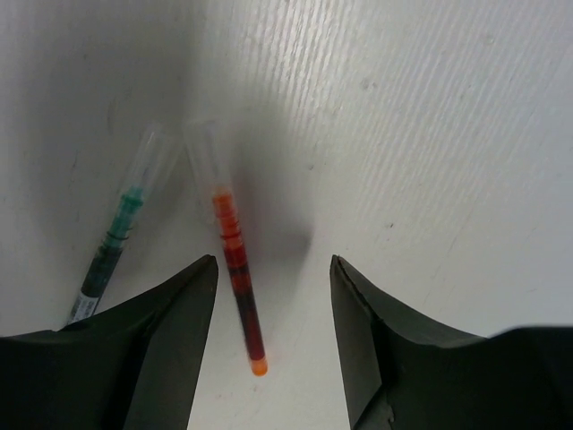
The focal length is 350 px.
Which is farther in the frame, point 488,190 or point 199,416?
point 199,416

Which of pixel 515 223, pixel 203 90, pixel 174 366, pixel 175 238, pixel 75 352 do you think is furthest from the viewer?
pixel 515 223

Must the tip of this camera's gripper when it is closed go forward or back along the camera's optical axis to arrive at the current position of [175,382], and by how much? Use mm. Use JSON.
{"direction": "back", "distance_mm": 54}

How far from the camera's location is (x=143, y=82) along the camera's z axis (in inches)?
5.05

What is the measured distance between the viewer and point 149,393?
77 millimetres

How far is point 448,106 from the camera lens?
0.501ft

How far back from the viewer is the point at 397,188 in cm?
16.8

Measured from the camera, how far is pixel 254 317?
0.18 m

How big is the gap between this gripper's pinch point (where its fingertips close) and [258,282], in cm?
3.4

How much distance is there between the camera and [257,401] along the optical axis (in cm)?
22.1

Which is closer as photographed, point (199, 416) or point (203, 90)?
point (203, 90)

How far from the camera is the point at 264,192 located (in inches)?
6.15

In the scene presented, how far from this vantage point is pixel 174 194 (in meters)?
0.15

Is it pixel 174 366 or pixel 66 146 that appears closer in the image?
pixel 174 366

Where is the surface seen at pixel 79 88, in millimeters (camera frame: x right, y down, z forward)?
(-75, -48, 125)

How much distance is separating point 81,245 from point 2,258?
0.109 feet

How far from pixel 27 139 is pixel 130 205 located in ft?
0.14

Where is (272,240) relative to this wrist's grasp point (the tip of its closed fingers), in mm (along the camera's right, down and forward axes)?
(-1, -7, 19)

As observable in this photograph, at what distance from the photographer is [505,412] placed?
0.119ft

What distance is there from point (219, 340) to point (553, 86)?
0.674 ft

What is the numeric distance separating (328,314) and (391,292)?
3.8 centimetres

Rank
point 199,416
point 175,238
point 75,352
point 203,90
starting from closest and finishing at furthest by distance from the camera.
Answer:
point 75,352 < point 203,90 < point 175,238 < point 199,416

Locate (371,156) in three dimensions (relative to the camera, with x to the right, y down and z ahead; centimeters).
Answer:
(3.8, -2.9, 15.8)

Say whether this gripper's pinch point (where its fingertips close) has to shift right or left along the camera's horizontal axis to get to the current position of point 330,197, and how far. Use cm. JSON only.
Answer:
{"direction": "right", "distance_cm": 2.7}

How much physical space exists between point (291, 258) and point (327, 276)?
0.02 meters

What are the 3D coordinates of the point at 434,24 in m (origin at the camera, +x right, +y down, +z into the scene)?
(0.058, -0.077, 0.136)

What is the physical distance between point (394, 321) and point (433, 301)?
0.15 metres
